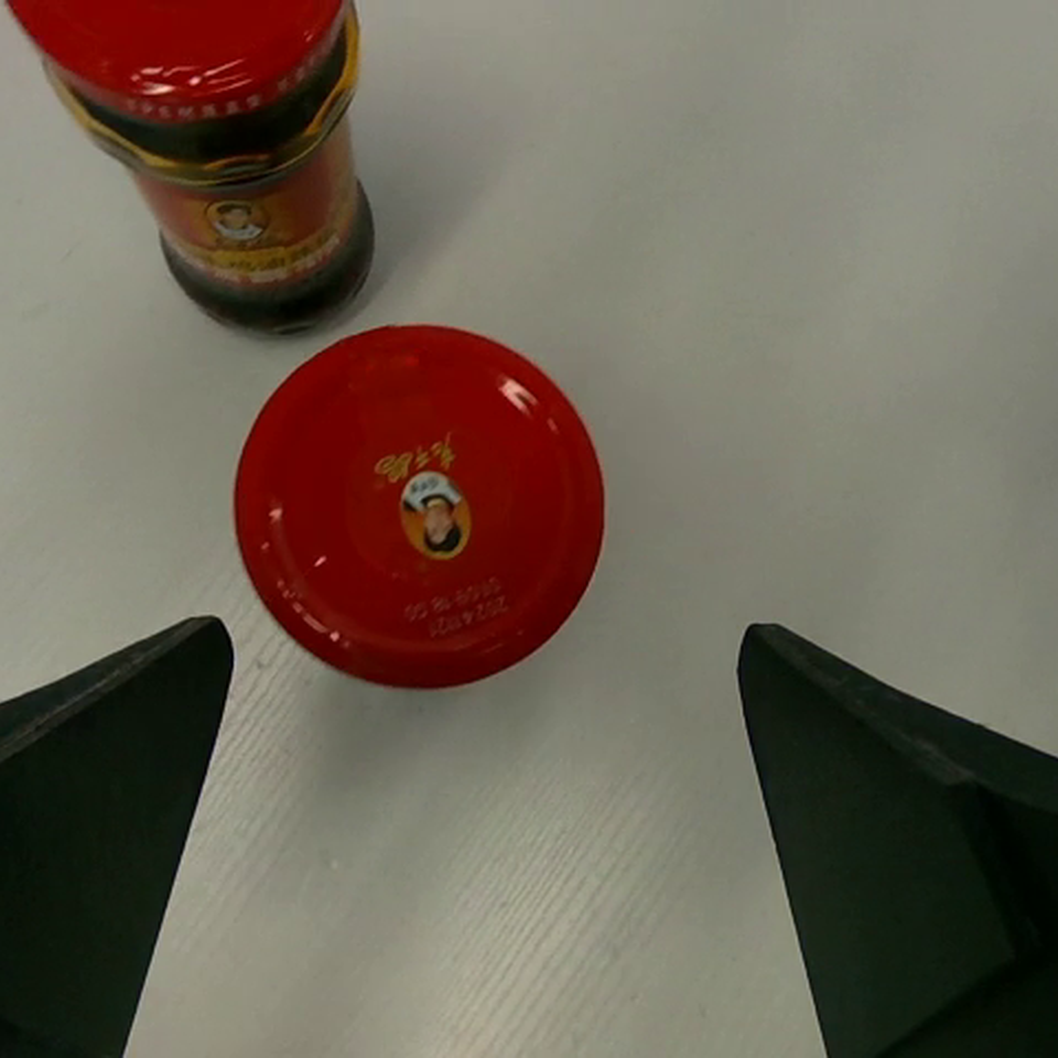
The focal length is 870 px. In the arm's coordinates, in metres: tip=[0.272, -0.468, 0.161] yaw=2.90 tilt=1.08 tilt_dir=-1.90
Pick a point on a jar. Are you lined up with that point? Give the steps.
Jar: pixel (219, 100)
Spot straight below the gripper: (483, 641)
Error right in the picture ≈ -0.051 m
Error up in the picture ≈ 0.100 m
Picture right, in the arm's axes = (cos(yaw), sin(yaw)) = (cos(2.90), sin(2.90)) = (-0.971, 0.239)
Picture up, in the arm's axes = (-sin(yaw), cos(yaw)) = (-0.239, -0.971)
Move = error right * picture right + error up * picture up = -0.051 * (-0.971, 0.239) + 0.100 * (-0.239, -0.971) = (0.026, -0.109) m
Goal = tip + move = (0.272, -0.468) + (0.026, -0.109) = (0.298, -0.577) m
Distance to move = sqrt(0.026^2 + (-0.109)^2) = 0.112 m
Lined up (within 0.02 m)? 0.112 >= 0.02, so no
